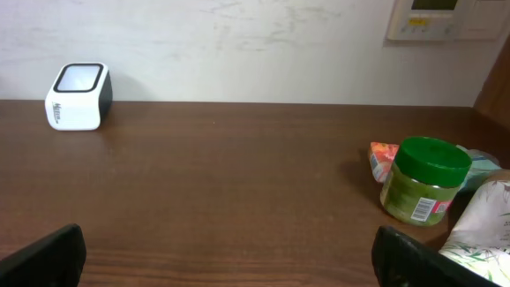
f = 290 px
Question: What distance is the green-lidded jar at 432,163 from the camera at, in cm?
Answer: 28.4 cm

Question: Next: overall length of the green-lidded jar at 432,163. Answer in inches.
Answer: 4.0 in

